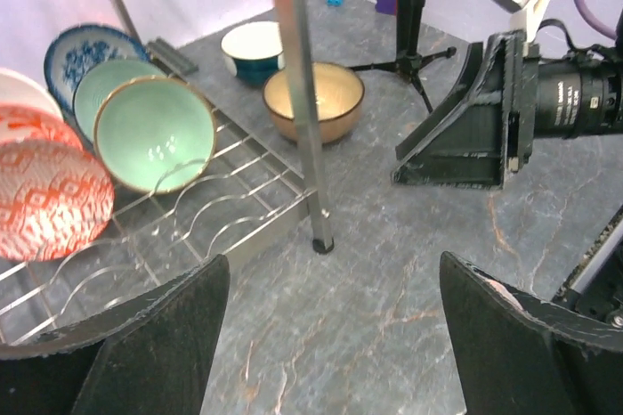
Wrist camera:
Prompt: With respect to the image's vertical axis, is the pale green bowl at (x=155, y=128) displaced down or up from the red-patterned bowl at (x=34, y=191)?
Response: up

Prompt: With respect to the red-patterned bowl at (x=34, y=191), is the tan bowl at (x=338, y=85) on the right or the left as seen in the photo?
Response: right

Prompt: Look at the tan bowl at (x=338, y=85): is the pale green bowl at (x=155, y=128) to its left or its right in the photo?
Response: left

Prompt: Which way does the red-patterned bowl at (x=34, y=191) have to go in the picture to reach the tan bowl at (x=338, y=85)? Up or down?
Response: up

